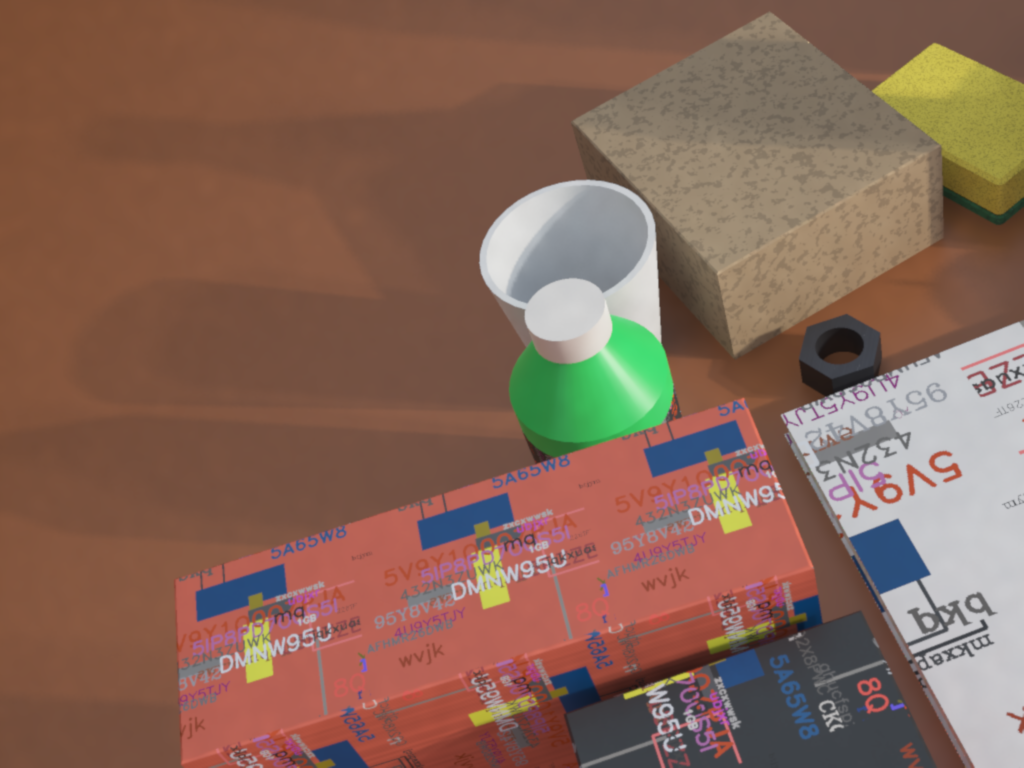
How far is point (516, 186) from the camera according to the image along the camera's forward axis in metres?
0.752

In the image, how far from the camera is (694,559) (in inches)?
13.21

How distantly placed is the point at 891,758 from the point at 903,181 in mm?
360

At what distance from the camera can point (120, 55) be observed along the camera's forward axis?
0.932 m

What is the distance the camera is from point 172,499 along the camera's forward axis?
26.57 inches

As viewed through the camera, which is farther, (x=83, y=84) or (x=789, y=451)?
(x=83, y=84)

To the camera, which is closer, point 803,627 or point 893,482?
point 803,627

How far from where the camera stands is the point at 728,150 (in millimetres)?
641

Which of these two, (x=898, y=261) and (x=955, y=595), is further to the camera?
(x=898, y=261)

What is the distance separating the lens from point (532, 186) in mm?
749

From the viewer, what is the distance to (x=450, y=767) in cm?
36.5

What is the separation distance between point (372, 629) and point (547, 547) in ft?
0.157

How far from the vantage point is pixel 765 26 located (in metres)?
0.690

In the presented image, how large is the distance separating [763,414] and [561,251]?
11.7 cm

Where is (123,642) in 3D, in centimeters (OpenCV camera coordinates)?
(-17.5, 11.6, 62.9)

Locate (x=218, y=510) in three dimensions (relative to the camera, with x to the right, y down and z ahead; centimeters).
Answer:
(-13.9, 6.0, 66.3)

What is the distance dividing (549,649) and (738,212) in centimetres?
32.9
